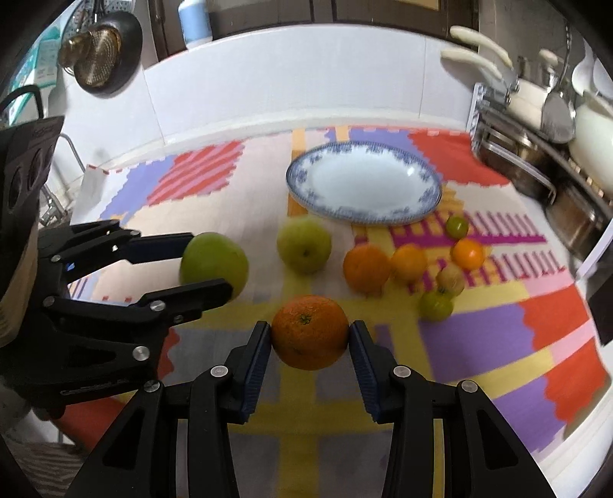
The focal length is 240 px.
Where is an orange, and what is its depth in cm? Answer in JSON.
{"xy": [309, 334], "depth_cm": 10.8}
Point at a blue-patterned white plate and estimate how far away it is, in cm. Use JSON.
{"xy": [356, 182], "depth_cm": 31.2}
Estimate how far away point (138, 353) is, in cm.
6.4
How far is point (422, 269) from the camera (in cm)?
19.2
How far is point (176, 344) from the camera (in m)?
0.180
